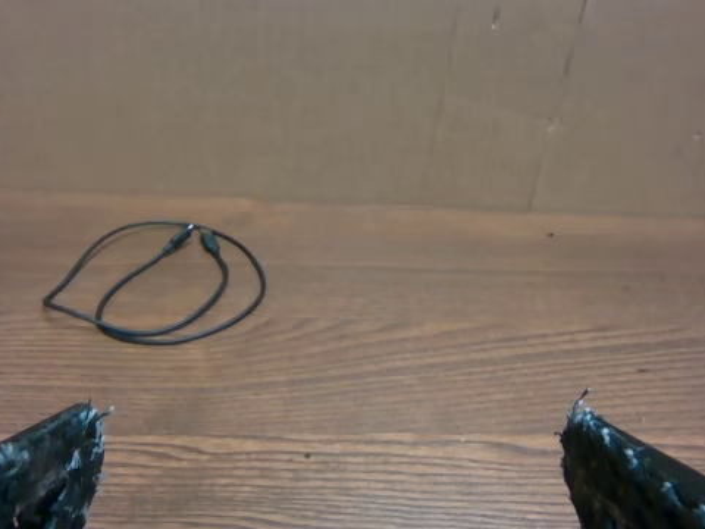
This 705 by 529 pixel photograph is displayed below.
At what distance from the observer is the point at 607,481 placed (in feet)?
0.269

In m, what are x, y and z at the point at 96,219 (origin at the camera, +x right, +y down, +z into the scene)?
(-0.290, -0.051, 0.530)

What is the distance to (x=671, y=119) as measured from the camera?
607 millimetres

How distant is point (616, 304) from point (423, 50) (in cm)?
34.2

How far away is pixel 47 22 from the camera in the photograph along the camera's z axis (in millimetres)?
505

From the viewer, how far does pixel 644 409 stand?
0.343 metres

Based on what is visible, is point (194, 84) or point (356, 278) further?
point (194, 84)

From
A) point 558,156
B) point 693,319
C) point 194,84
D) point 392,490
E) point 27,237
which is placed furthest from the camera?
point 558,156

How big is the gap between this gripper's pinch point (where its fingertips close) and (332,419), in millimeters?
227

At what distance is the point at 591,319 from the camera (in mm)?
437

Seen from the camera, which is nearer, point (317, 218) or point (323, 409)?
point (323, 409)

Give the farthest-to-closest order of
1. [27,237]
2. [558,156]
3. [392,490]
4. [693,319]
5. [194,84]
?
[558,156]
[194,84]
[27,237]
[693,319]
[392,490]

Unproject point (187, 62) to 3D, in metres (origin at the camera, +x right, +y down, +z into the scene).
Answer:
(-0.188, -0.229, 0.535)

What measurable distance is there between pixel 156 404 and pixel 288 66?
0.401 metres

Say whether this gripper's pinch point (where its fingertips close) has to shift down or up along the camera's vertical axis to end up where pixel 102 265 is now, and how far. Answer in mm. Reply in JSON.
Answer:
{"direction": "up", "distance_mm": 33}

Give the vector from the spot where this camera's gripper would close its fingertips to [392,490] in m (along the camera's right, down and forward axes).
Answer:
(0.026, 0.095, 0.176)

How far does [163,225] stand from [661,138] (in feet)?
2.054

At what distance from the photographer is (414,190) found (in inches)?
24.65

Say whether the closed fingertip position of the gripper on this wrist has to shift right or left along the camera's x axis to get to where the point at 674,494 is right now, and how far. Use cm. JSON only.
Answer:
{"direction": "right", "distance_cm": 4.8}

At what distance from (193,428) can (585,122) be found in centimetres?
56.9

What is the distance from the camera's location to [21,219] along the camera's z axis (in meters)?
0.516

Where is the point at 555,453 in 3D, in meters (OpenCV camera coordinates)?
(0.129, 0.120, 0.304)

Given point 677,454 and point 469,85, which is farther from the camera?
point 469,85

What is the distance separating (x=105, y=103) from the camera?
548 mm

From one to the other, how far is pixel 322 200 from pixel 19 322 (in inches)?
14.30

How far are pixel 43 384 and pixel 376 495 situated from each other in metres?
0.233

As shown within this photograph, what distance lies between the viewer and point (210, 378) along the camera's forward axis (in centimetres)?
33.4
